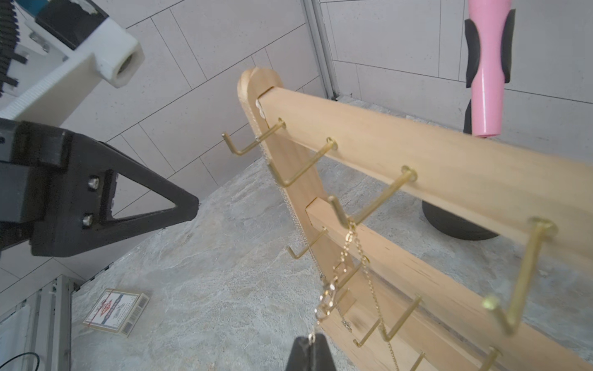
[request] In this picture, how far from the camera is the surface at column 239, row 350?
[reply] About 360 millimetres.
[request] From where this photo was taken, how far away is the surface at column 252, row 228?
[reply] About 504 millimetres.
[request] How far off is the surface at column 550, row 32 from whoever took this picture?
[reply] About 334 millimetres.
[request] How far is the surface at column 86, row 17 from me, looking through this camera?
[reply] About 178 millimetres.
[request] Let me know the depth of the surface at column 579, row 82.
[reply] About 335 millimetres.
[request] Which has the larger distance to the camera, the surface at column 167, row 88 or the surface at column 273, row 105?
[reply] The surface at column 167, row 88.
